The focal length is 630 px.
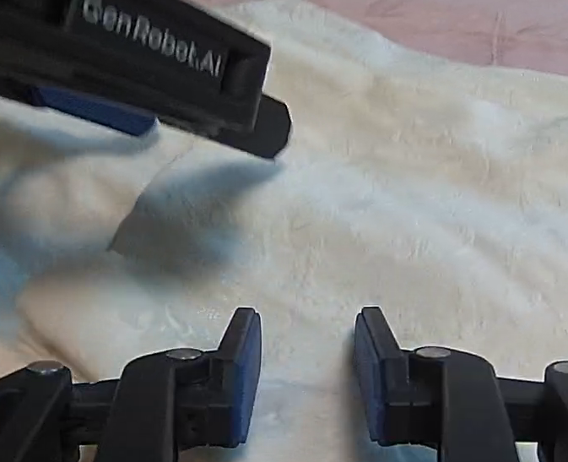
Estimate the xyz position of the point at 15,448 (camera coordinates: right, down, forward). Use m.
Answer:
(-0.032, 0.026, 0.067)

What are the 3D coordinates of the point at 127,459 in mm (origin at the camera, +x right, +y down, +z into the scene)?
(-18, 27, 69)

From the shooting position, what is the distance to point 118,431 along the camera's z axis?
0.075m

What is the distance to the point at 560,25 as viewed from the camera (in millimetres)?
324

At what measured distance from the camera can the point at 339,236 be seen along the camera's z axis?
0.163 metres

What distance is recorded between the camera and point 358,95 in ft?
0.660

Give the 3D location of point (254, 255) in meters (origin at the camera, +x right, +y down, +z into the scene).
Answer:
(-0.008, 0.006, 0.163)

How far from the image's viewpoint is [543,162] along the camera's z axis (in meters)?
0.176

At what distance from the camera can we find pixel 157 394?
8.5 cm

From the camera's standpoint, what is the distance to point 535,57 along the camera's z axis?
30.0cm

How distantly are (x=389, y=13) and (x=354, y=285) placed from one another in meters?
0.247

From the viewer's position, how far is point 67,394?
0.087 metres

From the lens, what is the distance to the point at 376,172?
18.0cm
